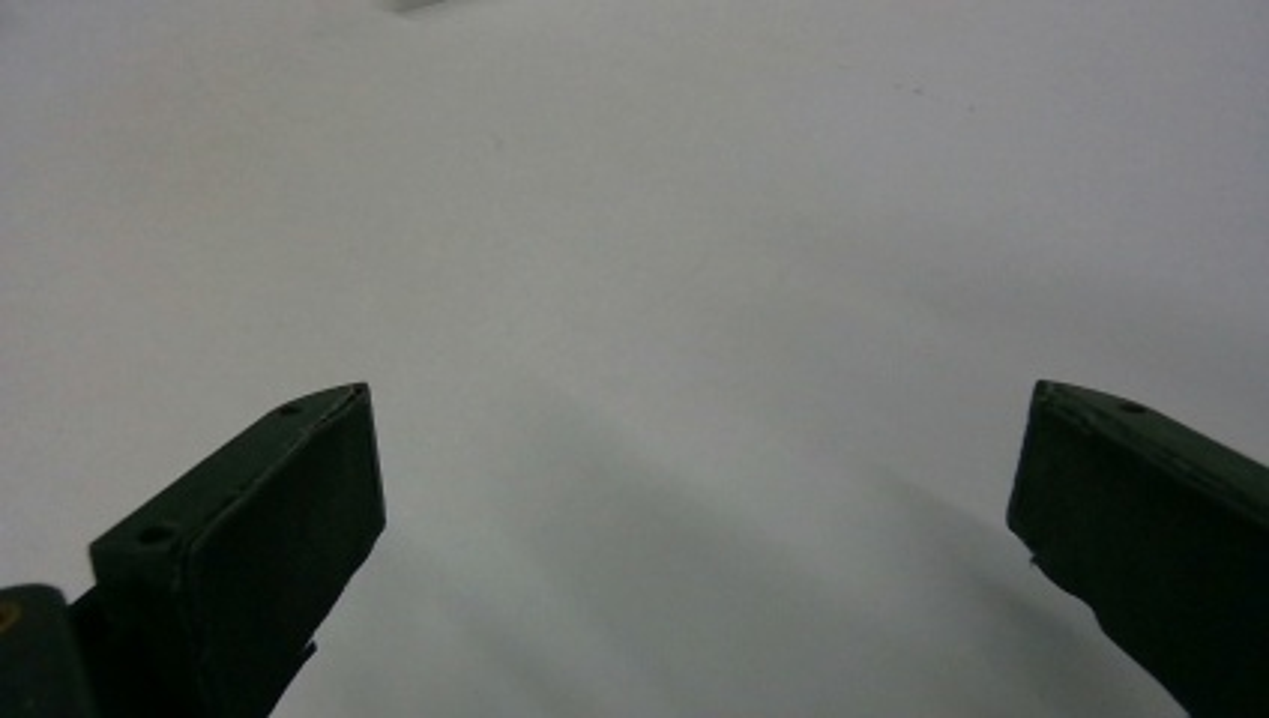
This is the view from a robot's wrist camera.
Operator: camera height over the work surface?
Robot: The camera is at 12.1 cm.
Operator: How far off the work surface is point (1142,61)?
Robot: It's 0.0 cm up.
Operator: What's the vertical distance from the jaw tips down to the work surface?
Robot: The tips are 2.3 cm up.
